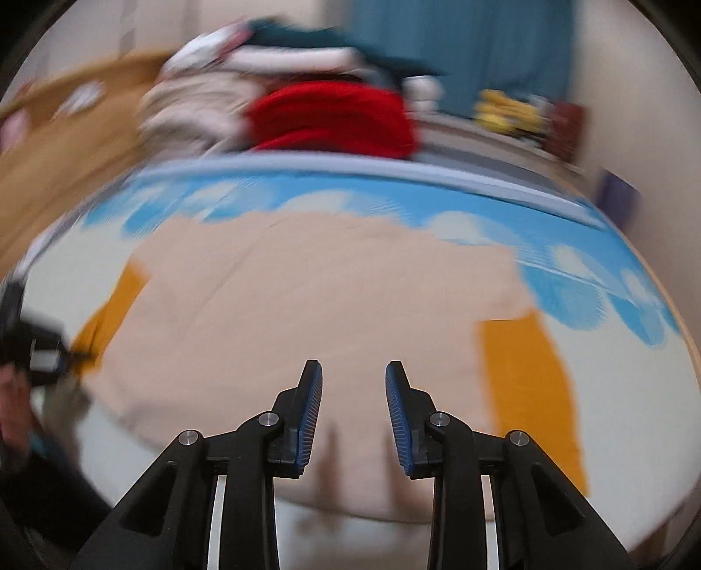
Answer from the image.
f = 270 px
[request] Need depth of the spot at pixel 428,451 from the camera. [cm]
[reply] ~7.1 cm
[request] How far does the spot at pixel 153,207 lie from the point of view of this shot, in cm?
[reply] ~54.5 cm
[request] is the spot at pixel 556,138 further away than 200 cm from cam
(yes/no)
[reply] no
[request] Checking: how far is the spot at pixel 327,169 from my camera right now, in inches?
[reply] ~26.6 in
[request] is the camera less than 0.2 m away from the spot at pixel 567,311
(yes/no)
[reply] no
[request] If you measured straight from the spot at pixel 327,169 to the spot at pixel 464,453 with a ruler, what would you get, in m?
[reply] ~0.732 m
